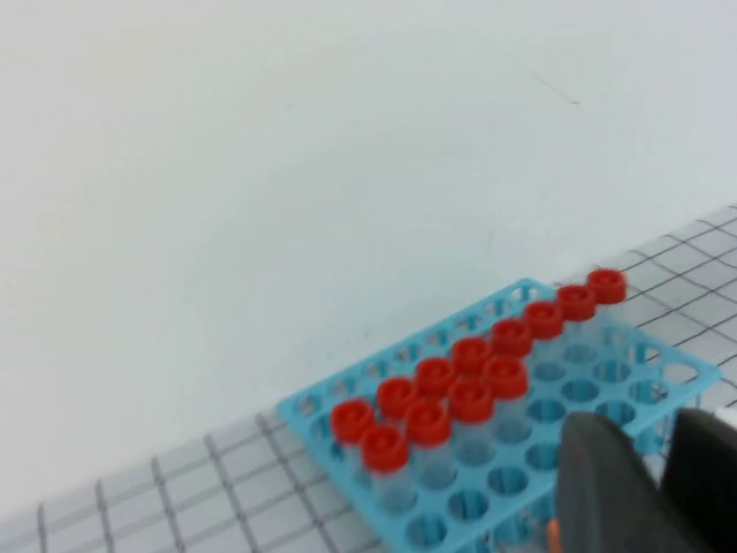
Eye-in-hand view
Query: So how much further back is point (x=608, y=141) than point (x=627, y=347), then?
(A) 15 cm
(B) 62 cm
(C) 30 cm
(D) 129 cm
Result: A
Query: Point (x=671, y=468) closer than 8 cm to the lens?
(A) No
(B) Yes
Result: A
Query: Estimate the camera's range to point (x=468, y=264).
(A) 230 cm
(B) 65 cm
(C) 123 cm
Result: B
Query: Need depth of point (x=335, y=432) from the camera.
(A) 49 cm
(B) 23 cm
(C) 5 cm
(D) 10 cm
Result: A
Query: Determine the distance from point (x=304, y=472) to point (x=335, y=432).
(A) 20 cm
(B) 32 cm
(C) 8 cm
(D) 13 cm
Result: C
Query: Find the distance between point (x=304, y=472) and the camera.
(A) 56 cm
(B) 98 cm
Result: A
